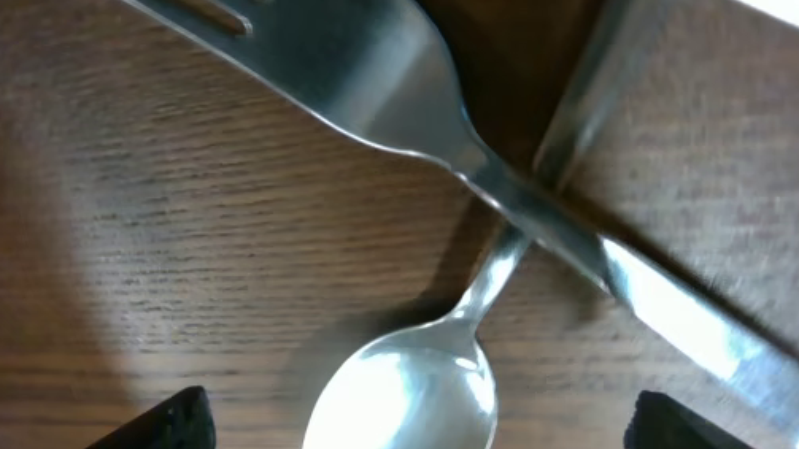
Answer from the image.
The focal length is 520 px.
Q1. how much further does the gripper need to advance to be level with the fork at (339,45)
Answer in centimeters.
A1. 1.8 cm.

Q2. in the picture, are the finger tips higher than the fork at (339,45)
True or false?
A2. False.

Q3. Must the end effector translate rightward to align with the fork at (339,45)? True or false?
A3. False.

